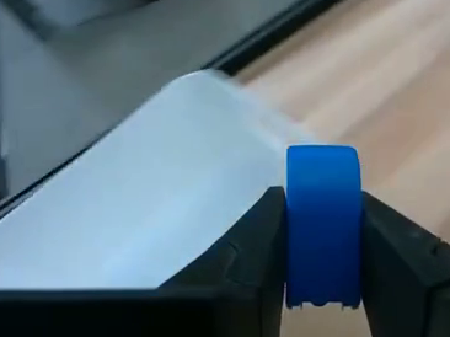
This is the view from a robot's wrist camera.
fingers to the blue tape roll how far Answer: Around 2 cm
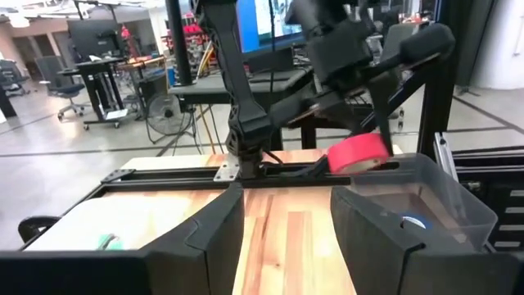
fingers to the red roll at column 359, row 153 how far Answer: Around 20 cm
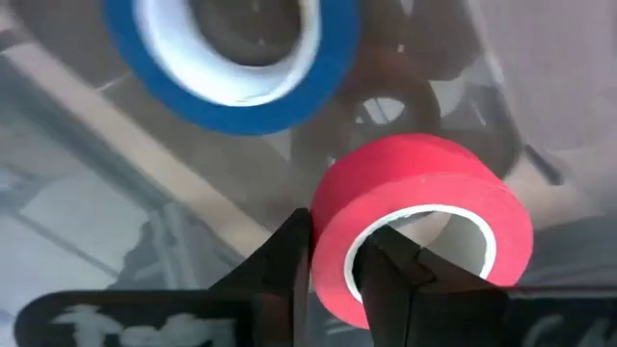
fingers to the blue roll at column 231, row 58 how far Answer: Around 7 cm
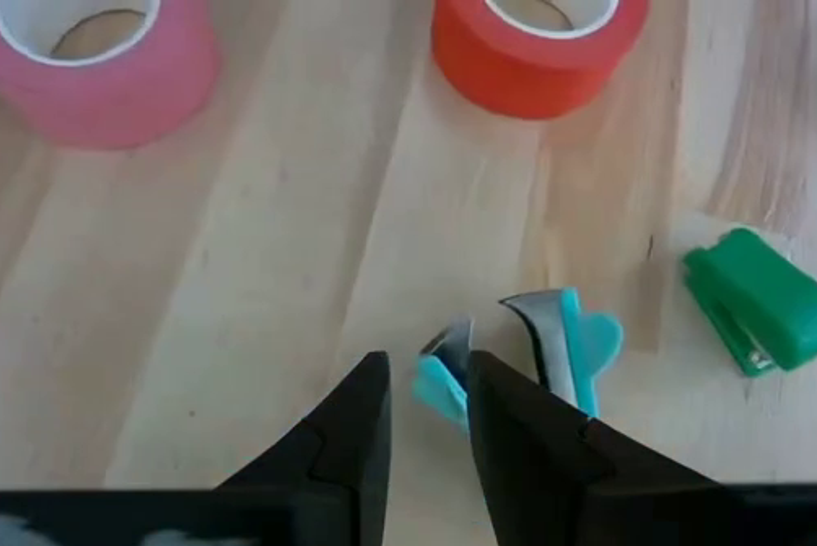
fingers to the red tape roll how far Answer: Around 9 cm
